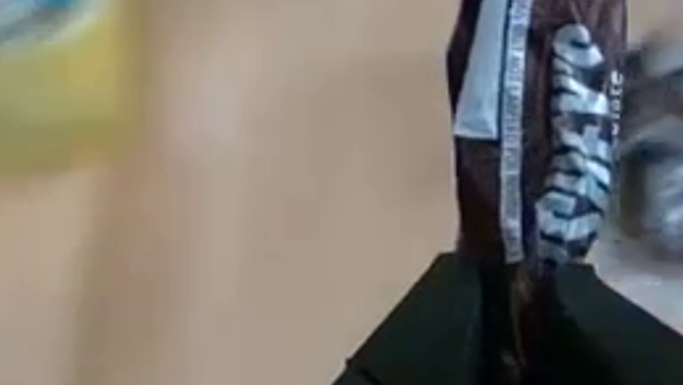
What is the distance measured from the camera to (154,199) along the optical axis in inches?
11.26

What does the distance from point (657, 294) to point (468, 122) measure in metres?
0.188

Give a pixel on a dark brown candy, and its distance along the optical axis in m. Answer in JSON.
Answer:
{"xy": [536, 127], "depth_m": 0.103}

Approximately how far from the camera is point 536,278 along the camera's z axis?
0.323 ft

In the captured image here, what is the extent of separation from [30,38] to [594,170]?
7.28 inches

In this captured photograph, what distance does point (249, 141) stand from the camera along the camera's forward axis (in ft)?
0.981

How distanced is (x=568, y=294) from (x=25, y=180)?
232mm

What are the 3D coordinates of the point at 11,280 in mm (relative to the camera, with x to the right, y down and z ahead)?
(-97, 26, 270)

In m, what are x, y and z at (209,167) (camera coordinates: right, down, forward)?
(-0.043, -0.009, 0.293)

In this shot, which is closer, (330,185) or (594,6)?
(594,6)

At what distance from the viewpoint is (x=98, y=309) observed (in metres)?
0.267

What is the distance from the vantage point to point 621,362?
76 mm

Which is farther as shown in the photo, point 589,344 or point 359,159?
point 359,159

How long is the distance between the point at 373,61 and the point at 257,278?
0.096 metres

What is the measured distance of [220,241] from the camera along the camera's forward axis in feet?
0.918

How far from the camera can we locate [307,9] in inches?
13.04

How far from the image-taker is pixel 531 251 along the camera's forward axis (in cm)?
9.9

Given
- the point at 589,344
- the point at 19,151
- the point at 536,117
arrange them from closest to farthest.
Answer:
the point at 589,344 → the point at 536,117 → the point at 19,151
